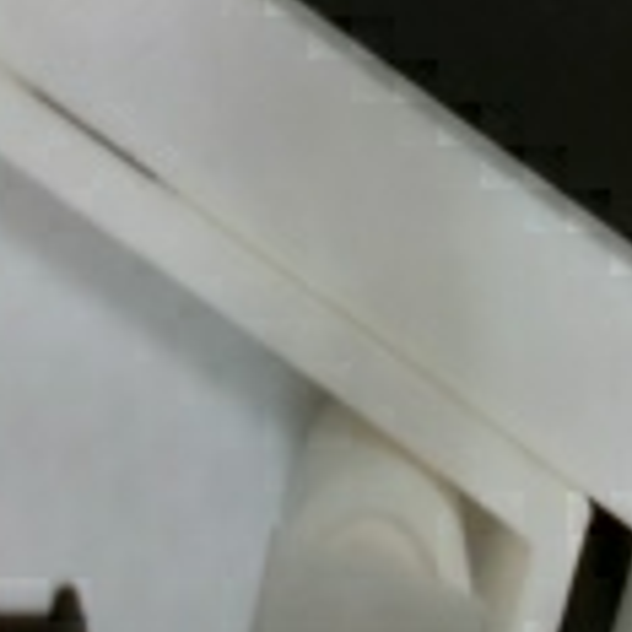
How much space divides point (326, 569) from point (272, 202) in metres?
0.032

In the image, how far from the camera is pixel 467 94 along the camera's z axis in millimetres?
149

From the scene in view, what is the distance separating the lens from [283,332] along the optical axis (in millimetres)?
130

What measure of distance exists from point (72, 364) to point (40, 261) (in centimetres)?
1.2

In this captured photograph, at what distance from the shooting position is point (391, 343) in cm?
12.8

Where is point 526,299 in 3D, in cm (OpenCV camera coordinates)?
(3.1, -0.1, 12.5)

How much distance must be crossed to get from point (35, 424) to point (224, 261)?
5.4 centimetres

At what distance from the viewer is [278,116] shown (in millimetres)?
125

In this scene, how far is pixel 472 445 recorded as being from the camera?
12.9 centimetres

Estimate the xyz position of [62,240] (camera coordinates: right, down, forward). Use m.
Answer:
(-0.046, -0.008, 0.158)

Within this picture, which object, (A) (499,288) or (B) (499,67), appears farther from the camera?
(B) (499,67)

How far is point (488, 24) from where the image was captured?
0.484 ft

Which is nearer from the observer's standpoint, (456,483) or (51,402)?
(456,483)

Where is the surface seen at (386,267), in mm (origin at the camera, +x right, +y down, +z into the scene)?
(10, -4, 127)

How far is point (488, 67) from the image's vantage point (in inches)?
5.84

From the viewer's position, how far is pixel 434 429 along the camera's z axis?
12.9 cm

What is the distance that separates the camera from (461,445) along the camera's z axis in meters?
0.129

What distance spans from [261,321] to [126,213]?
0.022 m

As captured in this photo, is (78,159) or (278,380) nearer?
(78,159)

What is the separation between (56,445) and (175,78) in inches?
2.24

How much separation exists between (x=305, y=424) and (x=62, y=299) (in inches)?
1.83
